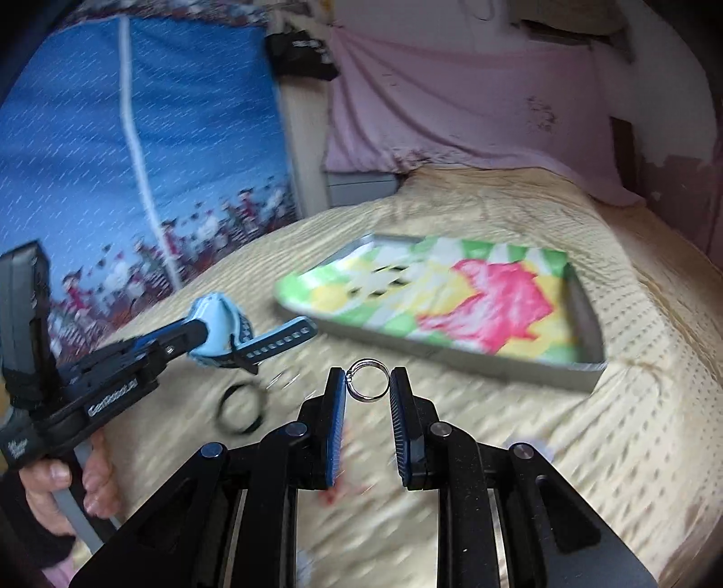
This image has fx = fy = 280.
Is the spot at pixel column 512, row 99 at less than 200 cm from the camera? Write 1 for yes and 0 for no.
1

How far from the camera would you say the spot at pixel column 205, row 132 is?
74.8 cm

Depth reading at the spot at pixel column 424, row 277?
38.2 cm

